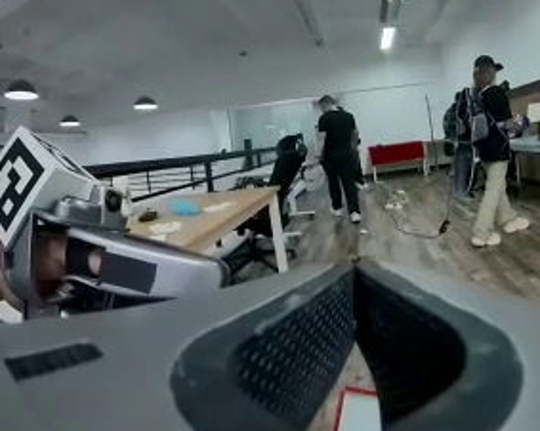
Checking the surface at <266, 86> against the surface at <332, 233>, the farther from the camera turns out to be the surface at <266, 86>.
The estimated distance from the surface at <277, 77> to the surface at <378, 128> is 2.25 metres.
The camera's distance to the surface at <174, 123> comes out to 5.37 metres.
